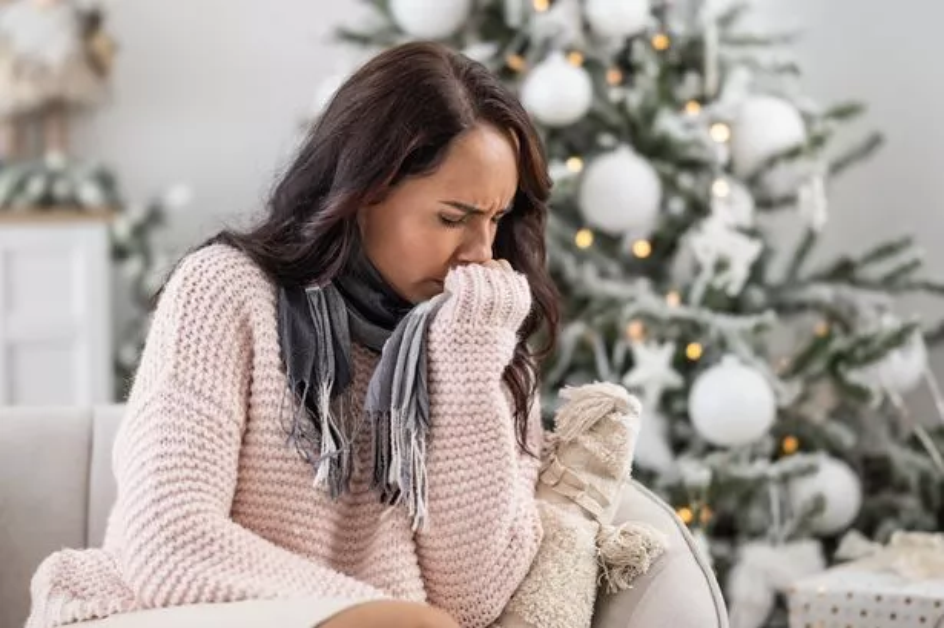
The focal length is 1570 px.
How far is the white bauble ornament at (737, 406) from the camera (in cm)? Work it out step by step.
Edges: (730, 354), (730, 446)
Physical span ≈ 17.7 cm
Span in the image = 446 - 354 = 92 px
Distance from the camera = focal length * physical span / span in the image = 1570 * 17.7 / 92 = 302.1 cm
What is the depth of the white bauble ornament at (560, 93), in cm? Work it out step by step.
Edges: (532, 68), (582, 117)
Physical span ≈ 13.7 cm
Span in the image = sqrt((582 - 532)^2 + (117 - 68)^2) = 70 px
Distance from the camera = focal length * physical span / span in the image = 1570 * 13.7 / 70 = 307.3 cm
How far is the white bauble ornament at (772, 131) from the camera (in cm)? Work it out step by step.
Edges: (751, 96), (751, 173)
Physical span ≈ 15.8 cm
Span in the image = 173 - 96 = 77 px
Distance from the camera = focal length * physical span / span in the image = 1570 * 15.8 / 77 = 322.2 cm
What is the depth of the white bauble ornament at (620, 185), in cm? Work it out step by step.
Edges: (624, 145), (624, 235)
Physical span ≈ 17.9 cm
Span in the image = 235 - 145 = 90 px
Distance from the camera = focal length * physical span / span in the image = 1570 * 17.9 / 90 = 312.3 cm
